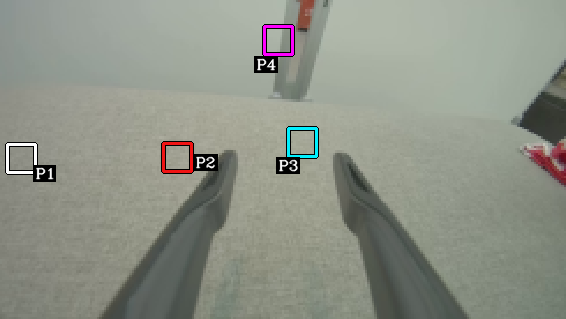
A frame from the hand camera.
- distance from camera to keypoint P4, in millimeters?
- Approx. 563 mm
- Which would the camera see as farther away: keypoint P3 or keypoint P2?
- Keypoint P3
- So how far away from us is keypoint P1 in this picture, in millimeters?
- Approx. 174 mm
